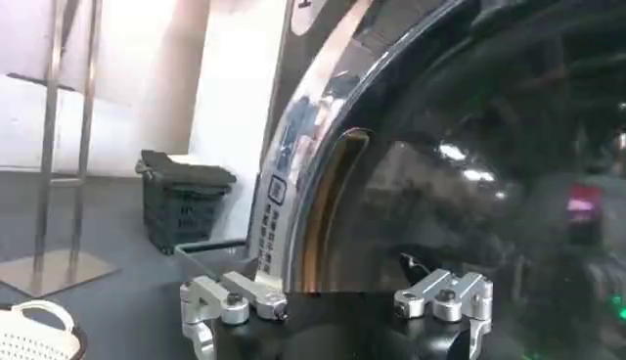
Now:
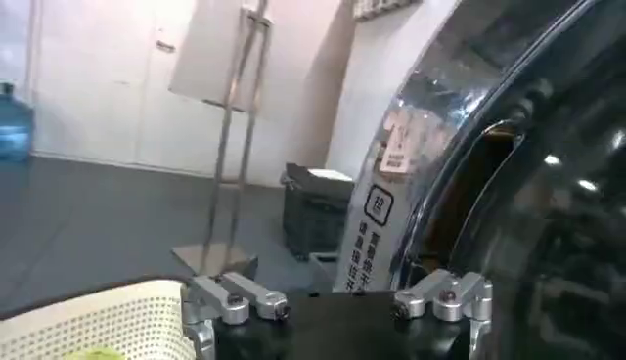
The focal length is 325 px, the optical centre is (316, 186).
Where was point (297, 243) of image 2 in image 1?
[162, 235]
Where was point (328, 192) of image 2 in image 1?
[190, 178]
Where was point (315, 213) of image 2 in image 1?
[178, 202]
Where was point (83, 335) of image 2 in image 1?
out of view
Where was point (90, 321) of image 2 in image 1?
out of view
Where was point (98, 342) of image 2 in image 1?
out of view
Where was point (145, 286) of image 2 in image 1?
out of view
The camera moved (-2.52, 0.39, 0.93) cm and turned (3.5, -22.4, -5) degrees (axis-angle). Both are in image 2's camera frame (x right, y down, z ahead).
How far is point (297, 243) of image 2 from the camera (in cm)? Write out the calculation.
Match in image 1: (162, 235)
Lens distortion: small
With the camera's turn undone = (162, 235) rotated by (-3.5, 22.4, 5) degrees = (294, 243)
Disparity in x = 294 - 297 = -3 px, too small to triangulate
Depth by eye ≈ 170.6 cm
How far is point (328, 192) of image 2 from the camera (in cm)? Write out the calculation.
Match in image 1: (190, 178)
Lens distortion: small
With the camera's turn undone = (190, 178) rotated by (-3.5, 22.4, 5) degrees = (323, 193)
Disparity in x = 323 - 328 = -5 px, too small to triangulate
Depth by eye ≈ 167.3 cm
